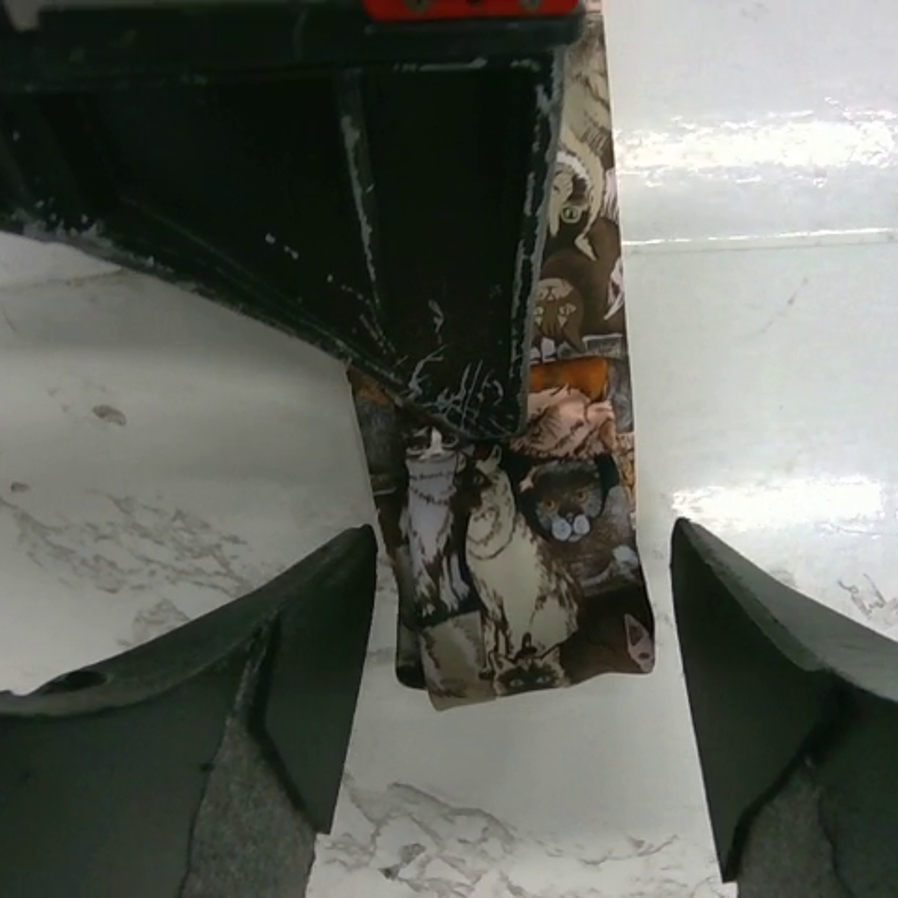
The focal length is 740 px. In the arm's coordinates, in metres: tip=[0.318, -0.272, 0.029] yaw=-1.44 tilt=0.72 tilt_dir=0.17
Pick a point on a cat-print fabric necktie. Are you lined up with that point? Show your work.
Cat-print fabric necktie: at (507, 537)
Going straight down, the gripper lands at: (520, 543)
Error right in the picture ≈ -0.003 m
Error up in the picture ≈ 0.003 m
Picture right, in the arm's axes = (cos(yaw), sin(yaw)) = (cos(-1.44), sin(-1.44)) = (0.130, -0.991)
Picture up, in the arm's axes = (-sin(yaw), cos(yaw)) = (0.991, 0.130)
Move = error right × picture right + error up × picture up = -0.003 × (0.130, -0.991) + 0.003 × (0.991, 0.130) = (0.003, 0.003) m
Goal = tip + move = (0.318, -0.272) + (0.003, 0.003) = (0.321, -0.269) m
Length of the move = √(0.003² + 0.003²) = 0.004 m
Lined up (within 0.02 m)? 0.004 < 0.02, so yes
